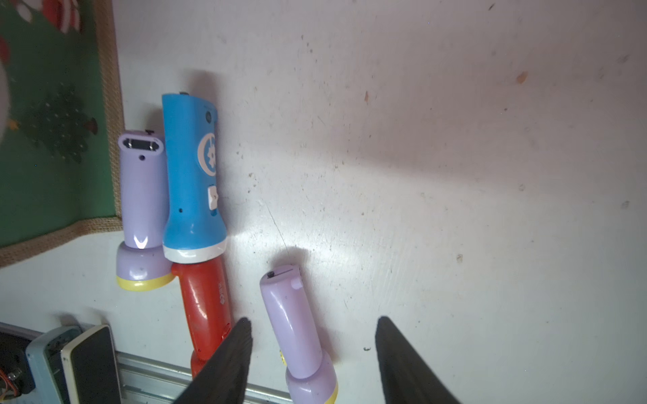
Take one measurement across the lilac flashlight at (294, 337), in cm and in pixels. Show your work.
True span ≈ 3.4 cm
Edges: (278, 342), (316, 332)
Apparent span = √((316 - 278)² + (342 - 332)²) = 39 px
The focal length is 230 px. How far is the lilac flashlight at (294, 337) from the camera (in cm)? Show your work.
Depth = focal length · true span / apparent span = 230 · 3.4 / 39 = 20.1 cm
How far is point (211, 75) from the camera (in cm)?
18.4
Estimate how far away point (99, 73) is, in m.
0.184
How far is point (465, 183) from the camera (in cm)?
18.6
